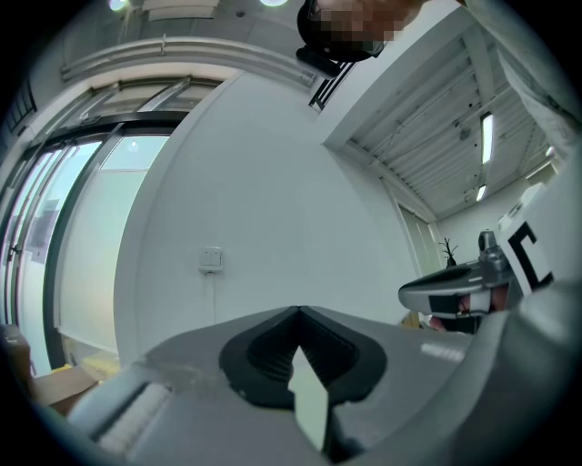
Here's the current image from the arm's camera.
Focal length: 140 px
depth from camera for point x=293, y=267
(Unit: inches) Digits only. 23.7
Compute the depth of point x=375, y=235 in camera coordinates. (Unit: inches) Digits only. 40.4
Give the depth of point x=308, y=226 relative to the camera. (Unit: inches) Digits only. 28.7
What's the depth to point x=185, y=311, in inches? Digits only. 14.0
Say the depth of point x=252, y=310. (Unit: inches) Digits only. 18.1
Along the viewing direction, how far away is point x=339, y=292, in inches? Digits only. 26.1
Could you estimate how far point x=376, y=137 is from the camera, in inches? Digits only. 51.6
